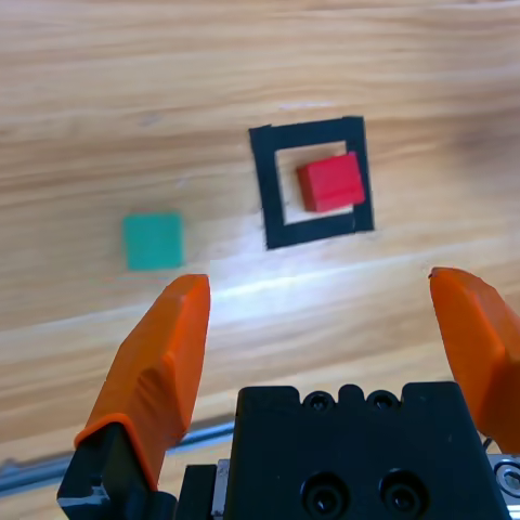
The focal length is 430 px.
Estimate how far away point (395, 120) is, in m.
0.380
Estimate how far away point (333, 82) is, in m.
0.362
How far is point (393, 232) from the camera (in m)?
0.396
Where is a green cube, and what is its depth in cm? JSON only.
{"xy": [153, 244], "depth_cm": 30.9}
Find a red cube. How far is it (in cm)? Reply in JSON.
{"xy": [332, 181], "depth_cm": 33.4}
